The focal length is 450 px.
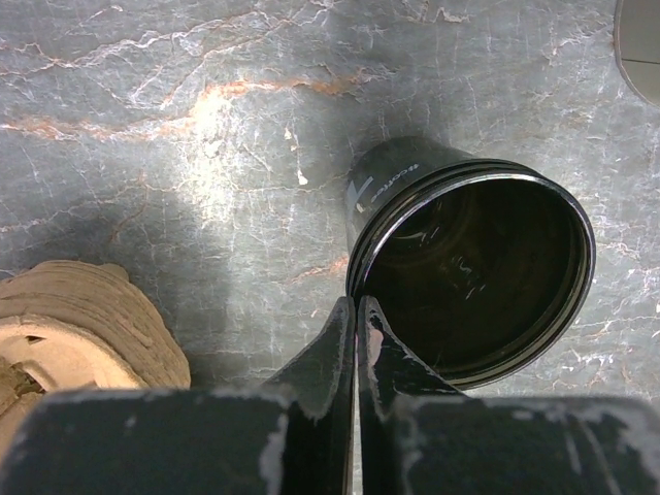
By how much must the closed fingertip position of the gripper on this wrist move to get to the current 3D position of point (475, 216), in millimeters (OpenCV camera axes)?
(55, -33, 44)

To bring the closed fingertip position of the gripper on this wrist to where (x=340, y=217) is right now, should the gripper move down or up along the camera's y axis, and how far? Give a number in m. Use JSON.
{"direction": "up", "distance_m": 0.036}

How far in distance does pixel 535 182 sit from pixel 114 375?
175 millimetres

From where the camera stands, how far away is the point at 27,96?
8.44 inches

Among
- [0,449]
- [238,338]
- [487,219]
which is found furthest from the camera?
[238,338]

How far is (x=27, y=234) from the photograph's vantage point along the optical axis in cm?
24.3

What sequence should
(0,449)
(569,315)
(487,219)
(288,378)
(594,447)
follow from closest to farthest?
(594,447) < (288,378) < (569,315) < (487,219) < (0,449)

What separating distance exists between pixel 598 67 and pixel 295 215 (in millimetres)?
179

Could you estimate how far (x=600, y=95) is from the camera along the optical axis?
0.753 feet

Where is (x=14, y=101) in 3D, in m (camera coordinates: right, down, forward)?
(-0.145, -0.067, 0.215)

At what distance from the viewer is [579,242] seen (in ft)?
0.492

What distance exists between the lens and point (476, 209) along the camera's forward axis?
7.52 inches

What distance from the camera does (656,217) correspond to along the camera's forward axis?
10.41 inches

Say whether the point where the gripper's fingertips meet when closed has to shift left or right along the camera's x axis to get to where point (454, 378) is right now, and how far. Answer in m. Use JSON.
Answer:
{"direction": "right", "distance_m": 0.039}

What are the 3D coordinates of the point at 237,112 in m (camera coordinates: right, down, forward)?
(-0.045, -0.066, 0.223)

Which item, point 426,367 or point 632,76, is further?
point 632,76

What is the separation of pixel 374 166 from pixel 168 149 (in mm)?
103

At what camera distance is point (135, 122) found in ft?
0.729

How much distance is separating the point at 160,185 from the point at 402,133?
0.422 ft

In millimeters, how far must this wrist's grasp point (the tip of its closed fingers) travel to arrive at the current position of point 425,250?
72

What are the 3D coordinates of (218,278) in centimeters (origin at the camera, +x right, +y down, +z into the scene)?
(-6.4, 1.8, 26.2)

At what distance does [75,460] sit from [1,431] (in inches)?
9.52

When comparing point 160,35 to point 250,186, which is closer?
point 160,35

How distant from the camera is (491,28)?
0.212 m

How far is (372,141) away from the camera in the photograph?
0.233m

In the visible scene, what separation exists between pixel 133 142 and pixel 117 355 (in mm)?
105

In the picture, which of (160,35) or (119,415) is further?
(160,35)
